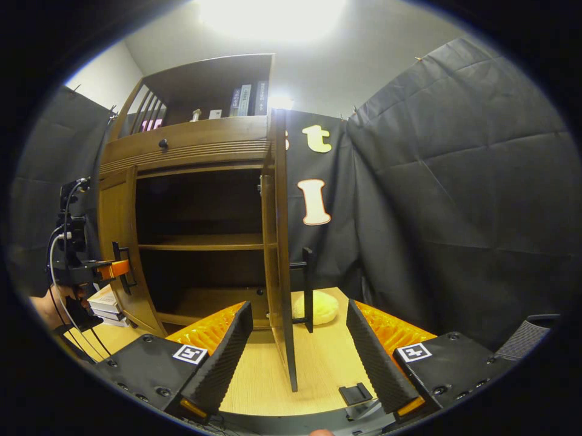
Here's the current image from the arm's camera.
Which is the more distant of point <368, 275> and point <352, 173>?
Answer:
point <352, 173>
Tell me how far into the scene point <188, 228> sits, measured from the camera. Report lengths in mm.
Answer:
810 millimeters
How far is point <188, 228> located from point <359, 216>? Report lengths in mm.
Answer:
975 millimeters
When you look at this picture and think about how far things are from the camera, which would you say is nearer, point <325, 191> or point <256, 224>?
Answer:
point <256, 224>
